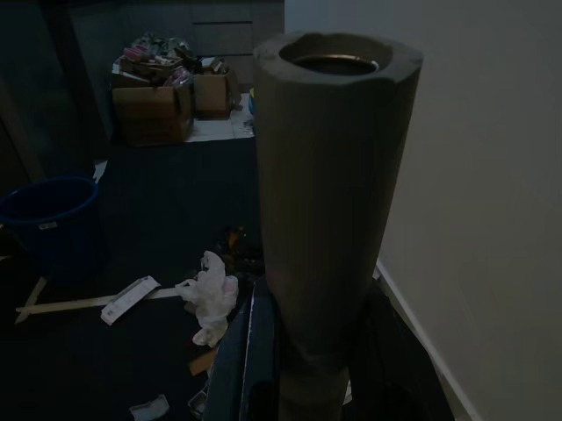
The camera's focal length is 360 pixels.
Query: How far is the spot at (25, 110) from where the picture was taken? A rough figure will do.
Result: about 96 cm
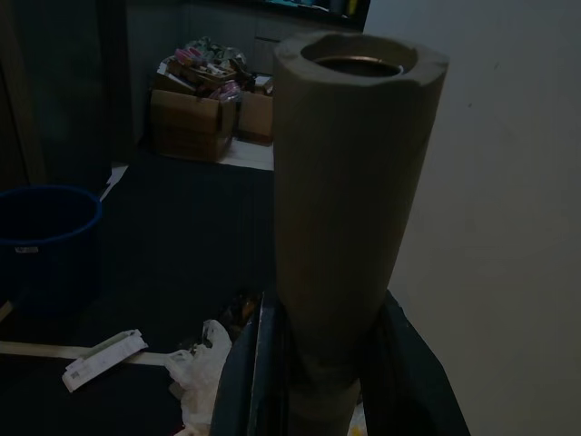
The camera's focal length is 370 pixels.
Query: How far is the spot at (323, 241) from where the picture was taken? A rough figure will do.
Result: about 6 cm
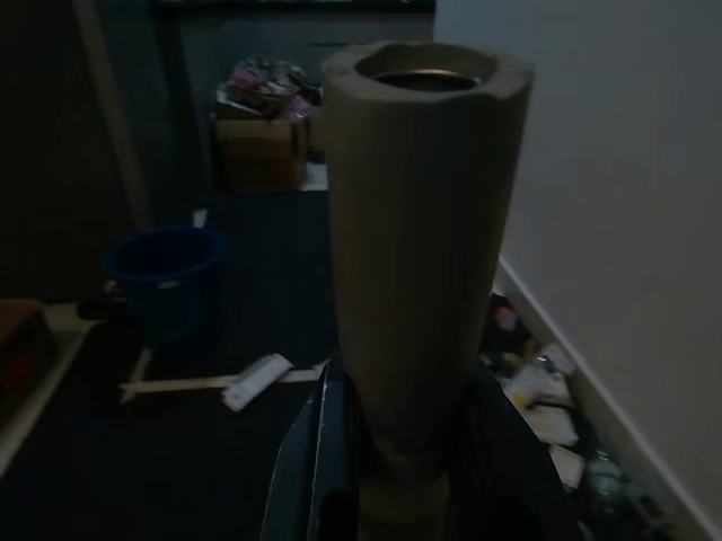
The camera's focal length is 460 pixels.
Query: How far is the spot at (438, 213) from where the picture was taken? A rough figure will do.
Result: about 6 cm
